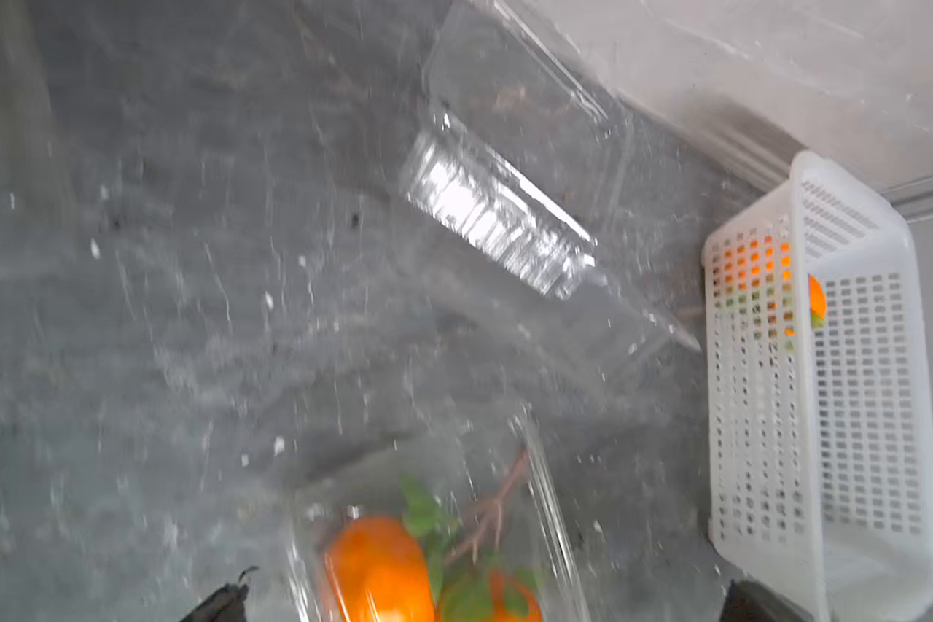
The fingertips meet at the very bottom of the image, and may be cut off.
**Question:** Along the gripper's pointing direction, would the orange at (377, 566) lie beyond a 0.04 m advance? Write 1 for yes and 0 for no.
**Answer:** 1

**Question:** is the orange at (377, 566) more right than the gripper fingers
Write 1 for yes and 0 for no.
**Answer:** 0

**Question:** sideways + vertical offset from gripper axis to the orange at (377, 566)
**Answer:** 0.049 m to the left, 0.091 m down

